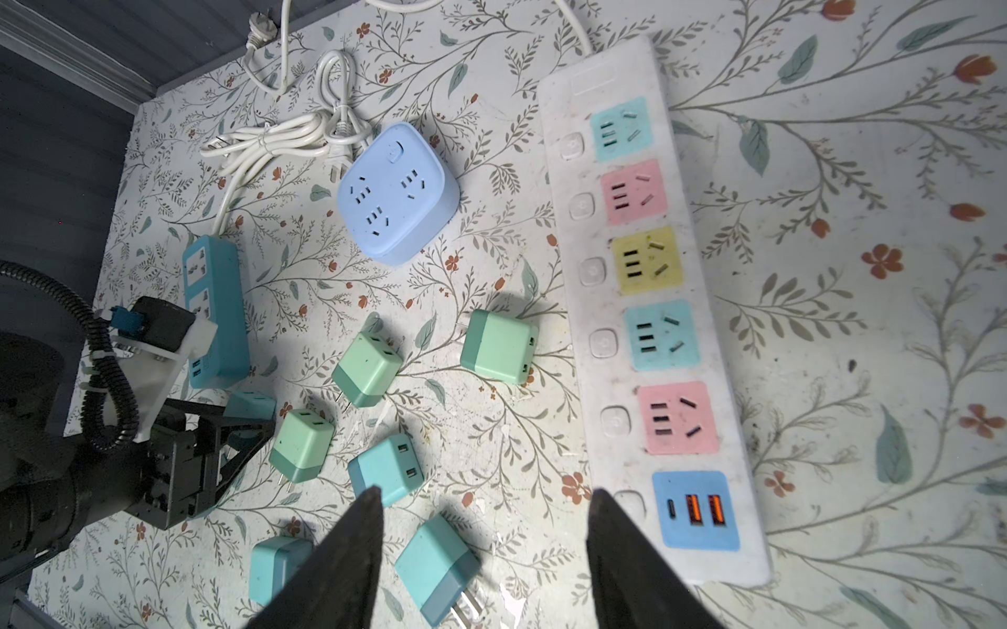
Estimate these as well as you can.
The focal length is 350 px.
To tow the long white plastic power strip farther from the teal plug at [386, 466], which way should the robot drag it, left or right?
right
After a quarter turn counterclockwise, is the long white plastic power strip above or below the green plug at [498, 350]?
above
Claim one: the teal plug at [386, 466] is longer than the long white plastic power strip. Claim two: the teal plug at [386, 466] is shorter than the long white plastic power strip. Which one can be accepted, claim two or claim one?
claim two
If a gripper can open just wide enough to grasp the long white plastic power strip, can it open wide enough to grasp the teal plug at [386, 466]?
yes
